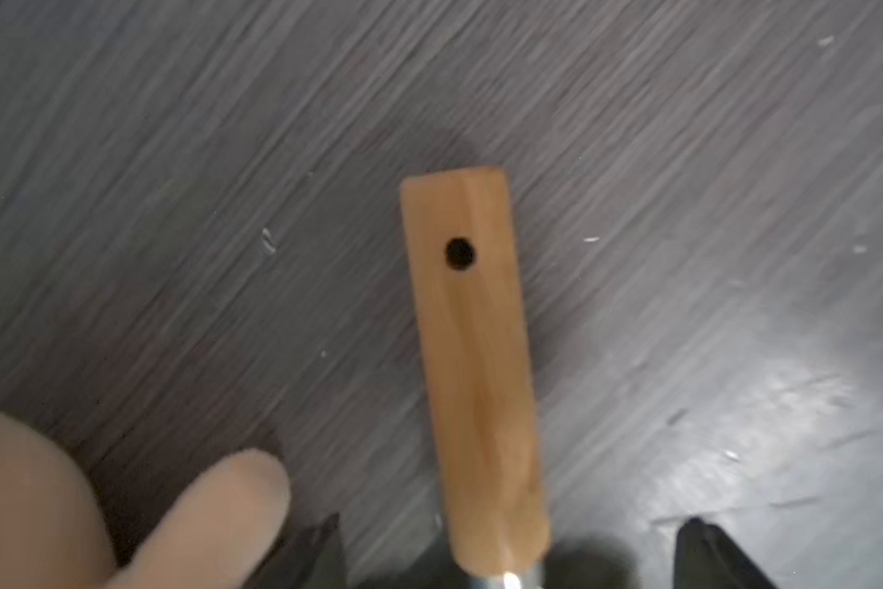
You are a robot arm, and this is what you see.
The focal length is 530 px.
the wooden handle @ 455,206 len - 7.7 centimetres
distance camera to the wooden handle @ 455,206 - 9.8 centimetres
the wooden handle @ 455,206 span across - 2.0 centimetres
